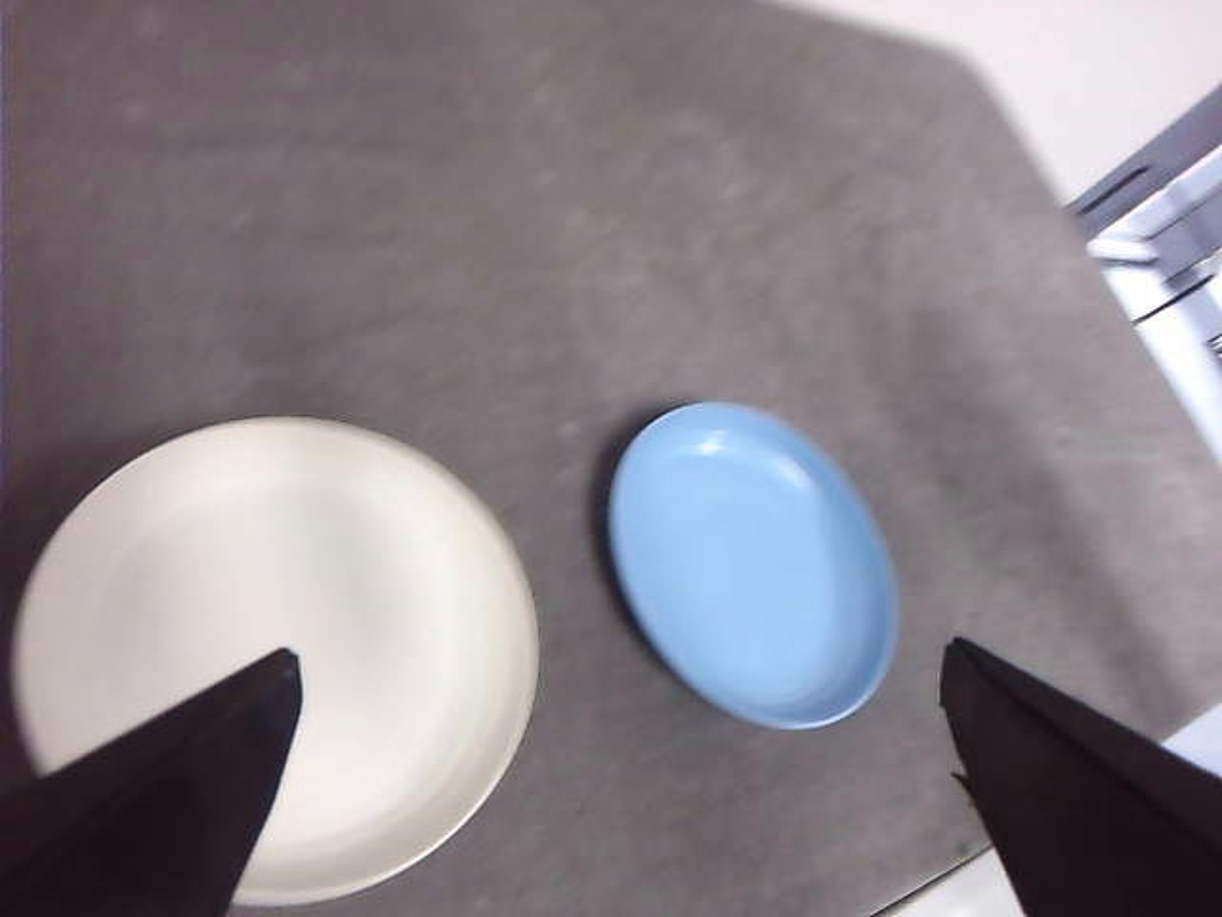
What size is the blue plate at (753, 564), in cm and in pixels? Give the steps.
Real size ≈ 19.8 cm
Opposite edges: (676, 411), (830, 720)
Apparent size = √((830 − 676)² + (720 − 411)²) = 345 px
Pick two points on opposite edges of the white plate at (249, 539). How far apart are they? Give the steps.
Real size ≈ 20.2 cm
Opposite edges: (77, 509), (494, 785)
Apparent size = √((494 − 77)² + (785 − 509)²) = 500 px
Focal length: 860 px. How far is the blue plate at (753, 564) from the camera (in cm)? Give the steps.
Depth = focal length × real size ÷ apparent size = 860 × 19.8 ÷ 345 = 49.4 cm
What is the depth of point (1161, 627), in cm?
73.6
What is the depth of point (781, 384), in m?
0.632
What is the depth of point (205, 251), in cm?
44.6
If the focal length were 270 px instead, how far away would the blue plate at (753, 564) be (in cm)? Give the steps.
Depth = focal length × real size ÷ apparent size = 270 × 19.8 ÷ 345 = 15.5 cm
